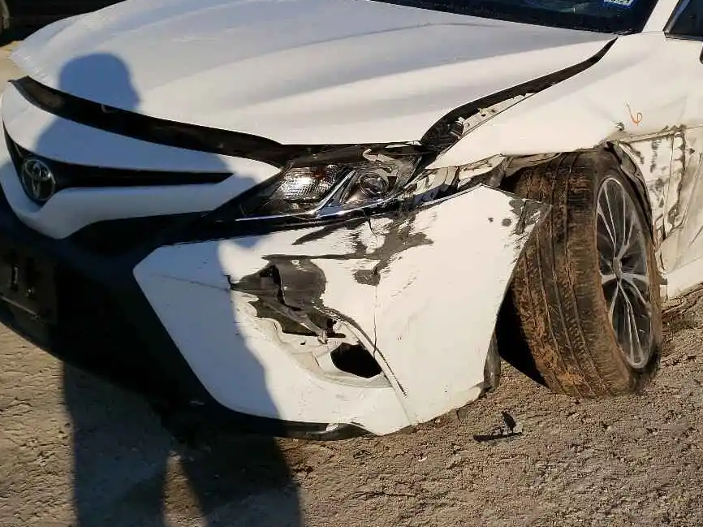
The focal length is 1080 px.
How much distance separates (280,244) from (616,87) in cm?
118

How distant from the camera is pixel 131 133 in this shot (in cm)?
279

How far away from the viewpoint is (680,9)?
3422 mm

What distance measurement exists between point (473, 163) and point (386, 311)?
0.47 m

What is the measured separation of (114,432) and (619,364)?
4.88 feet

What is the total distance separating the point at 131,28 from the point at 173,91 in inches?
29.1

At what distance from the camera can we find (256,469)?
119 inches

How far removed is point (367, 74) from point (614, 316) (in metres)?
1.09

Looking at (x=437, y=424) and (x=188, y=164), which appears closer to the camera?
(x=188, y=164)

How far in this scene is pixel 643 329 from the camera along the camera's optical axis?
11.1 feet

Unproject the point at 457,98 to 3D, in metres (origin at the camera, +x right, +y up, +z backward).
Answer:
(0.28, 0.43, -2.77)

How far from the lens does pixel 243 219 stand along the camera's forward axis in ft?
8.53

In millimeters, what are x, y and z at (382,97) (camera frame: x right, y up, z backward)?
(79, 421, -2716)

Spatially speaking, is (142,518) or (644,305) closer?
(142,518)

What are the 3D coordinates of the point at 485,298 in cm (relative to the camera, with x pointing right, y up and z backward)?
(35, -9, -278)

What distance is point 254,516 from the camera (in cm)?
281

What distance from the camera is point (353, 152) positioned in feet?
8.66

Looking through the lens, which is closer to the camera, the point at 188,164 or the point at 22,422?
the point at 188,164

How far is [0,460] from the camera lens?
308 centimetres

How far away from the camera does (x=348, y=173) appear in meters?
2.63

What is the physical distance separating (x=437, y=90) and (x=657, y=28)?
97 centimetres
